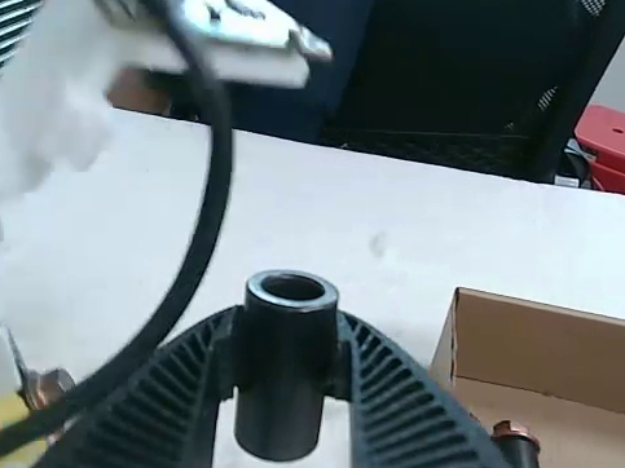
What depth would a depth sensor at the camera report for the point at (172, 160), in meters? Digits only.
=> 0.448
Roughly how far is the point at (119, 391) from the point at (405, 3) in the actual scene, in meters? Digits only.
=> 0.599
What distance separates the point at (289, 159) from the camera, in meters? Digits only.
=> 0.475
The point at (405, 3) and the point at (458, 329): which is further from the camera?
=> point at (405, 3)
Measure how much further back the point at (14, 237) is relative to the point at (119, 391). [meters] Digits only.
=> 0.247
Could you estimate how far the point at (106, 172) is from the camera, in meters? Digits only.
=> 0.422
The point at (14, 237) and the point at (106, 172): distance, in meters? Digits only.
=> 0.092
